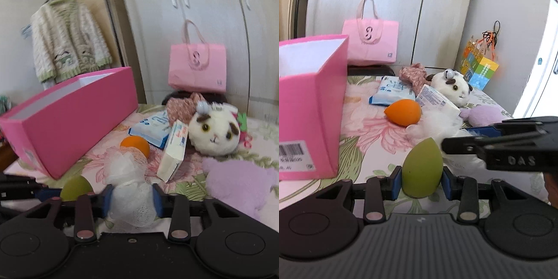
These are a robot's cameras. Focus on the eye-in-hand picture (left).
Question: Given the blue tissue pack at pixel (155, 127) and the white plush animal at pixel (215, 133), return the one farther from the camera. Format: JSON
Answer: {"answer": "blue tissue pack"}

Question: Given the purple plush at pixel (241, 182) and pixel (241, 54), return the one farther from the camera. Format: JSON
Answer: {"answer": "pixel (241, 54)"}

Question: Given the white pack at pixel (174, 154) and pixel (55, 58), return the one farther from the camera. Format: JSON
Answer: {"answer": "pixel (55, 58)"}

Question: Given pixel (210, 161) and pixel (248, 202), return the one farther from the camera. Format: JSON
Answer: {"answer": "pixel (210, 161)"}

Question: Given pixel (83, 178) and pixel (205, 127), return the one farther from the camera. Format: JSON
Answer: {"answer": "pixel (205, 127)"}

